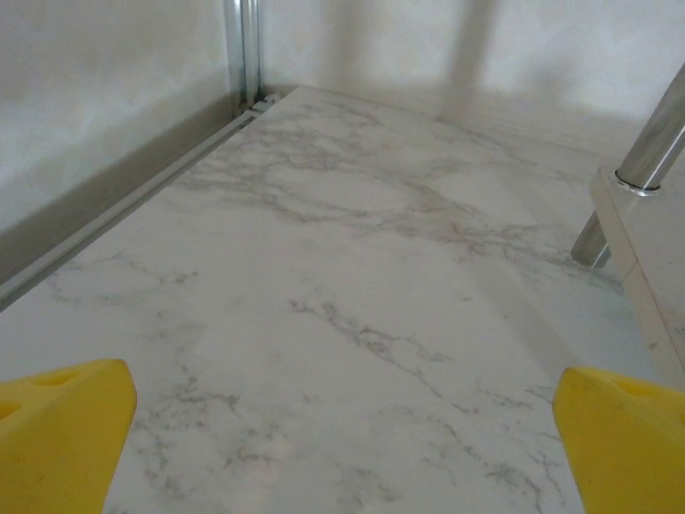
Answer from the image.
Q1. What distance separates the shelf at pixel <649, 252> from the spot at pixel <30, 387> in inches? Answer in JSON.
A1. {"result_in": 10.1}

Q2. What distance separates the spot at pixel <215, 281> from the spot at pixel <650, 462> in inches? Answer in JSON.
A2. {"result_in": 9.2}

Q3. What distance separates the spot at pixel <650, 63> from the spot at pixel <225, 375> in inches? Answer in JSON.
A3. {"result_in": 17.9}

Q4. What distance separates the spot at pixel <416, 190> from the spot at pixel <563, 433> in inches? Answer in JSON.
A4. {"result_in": 11.3}

